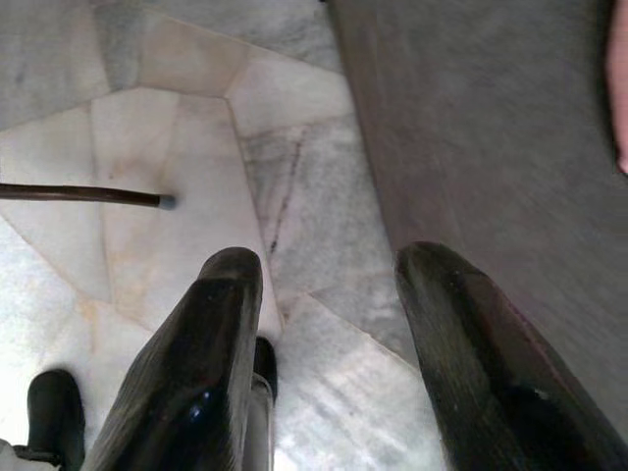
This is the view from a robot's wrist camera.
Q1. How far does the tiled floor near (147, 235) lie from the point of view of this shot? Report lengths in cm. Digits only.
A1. 66.6

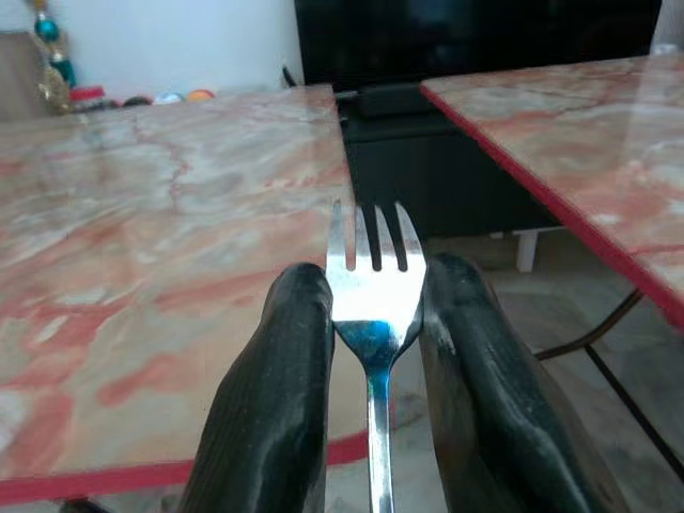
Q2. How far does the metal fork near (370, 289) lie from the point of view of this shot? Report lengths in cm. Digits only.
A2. 10.2

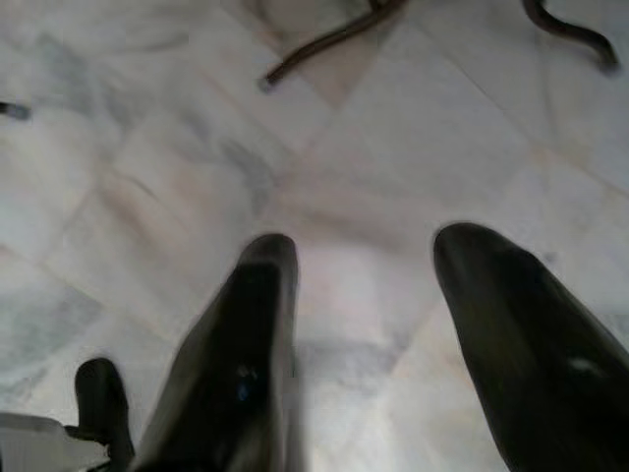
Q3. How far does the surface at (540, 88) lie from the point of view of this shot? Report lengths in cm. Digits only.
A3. 81.8

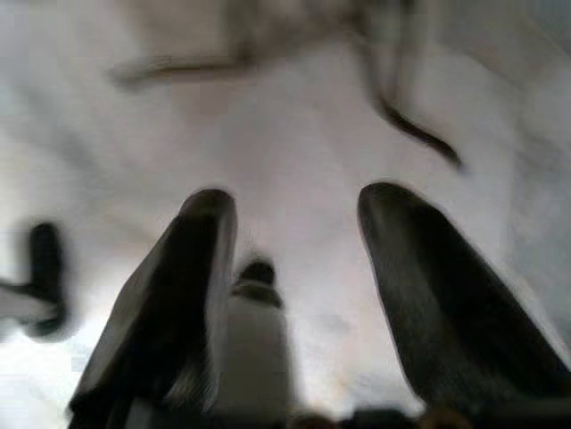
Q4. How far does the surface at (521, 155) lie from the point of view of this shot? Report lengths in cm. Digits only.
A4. 77.4

